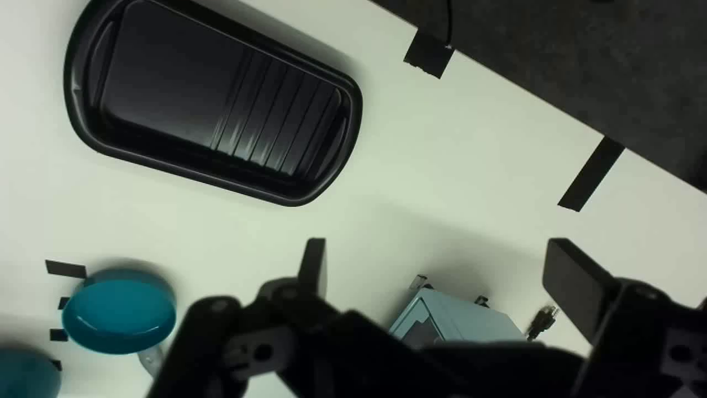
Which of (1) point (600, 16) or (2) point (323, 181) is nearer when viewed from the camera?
(2) point (323, 181)

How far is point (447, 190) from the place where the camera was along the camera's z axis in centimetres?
53.1

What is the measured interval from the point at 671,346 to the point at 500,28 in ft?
4.537

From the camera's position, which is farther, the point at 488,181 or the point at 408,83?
the point at 488,181

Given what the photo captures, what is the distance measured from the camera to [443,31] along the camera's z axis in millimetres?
1290

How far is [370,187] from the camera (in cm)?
49.5

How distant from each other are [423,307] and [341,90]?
1.072 ft

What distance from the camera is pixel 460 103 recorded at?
0.472 meters

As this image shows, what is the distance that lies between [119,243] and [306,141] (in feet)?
0.764

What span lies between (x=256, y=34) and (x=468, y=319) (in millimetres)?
456

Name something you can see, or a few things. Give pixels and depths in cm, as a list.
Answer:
- pan (118,315): 47.9 cm
- blue pot (25,372): 45.0 cm

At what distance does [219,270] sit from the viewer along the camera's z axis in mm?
496

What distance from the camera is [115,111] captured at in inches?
14.87

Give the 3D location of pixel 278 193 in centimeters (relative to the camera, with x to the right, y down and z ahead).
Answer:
(-8.2, -0.7, 43.7)

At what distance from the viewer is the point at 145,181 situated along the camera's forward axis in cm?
41.6

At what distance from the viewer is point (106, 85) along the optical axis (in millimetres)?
365

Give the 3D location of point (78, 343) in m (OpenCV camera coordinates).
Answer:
(-0.315, 0.164, 0.462)

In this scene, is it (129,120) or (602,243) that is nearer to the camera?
(129,120)
